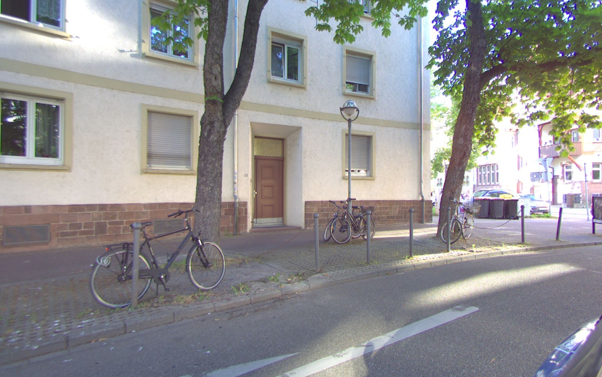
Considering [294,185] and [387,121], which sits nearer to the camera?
[294,185]

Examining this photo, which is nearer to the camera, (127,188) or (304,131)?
(127,188)

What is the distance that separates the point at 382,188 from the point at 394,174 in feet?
2.63

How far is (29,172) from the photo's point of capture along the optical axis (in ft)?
24.0

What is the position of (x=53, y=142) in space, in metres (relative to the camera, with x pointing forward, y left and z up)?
(8.04, 6.04, 1.07)

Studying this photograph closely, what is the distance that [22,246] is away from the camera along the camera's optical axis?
23.6 ft

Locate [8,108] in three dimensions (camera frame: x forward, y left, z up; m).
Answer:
(9.84, 8.75, 2.31)

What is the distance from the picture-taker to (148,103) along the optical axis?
346 inches

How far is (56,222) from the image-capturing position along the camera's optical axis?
756 centimetres

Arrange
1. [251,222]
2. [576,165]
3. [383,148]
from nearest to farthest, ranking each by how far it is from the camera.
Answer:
[251,222]
[383,148]
[576,165]

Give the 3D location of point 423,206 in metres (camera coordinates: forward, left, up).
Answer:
(13.39, -4.98, -0.70)

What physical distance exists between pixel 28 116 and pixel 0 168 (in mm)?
1254

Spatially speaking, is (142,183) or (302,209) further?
(302,209)

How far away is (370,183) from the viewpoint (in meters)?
12.6

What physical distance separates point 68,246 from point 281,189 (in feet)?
21.0

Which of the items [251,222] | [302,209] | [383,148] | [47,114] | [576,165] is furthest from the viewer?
[576,165]

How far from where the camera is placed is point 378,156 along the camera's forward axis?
12.8 m

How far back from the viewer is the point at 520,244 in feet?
28.6

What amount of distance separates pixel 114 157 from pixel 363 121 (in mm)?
8380

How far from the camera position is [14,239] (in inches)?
283

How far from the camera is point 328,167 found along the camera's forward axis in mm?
11857

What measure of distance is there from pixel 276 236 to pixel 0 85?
712 centimetres

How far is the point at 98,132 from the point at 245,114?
13.3 feet
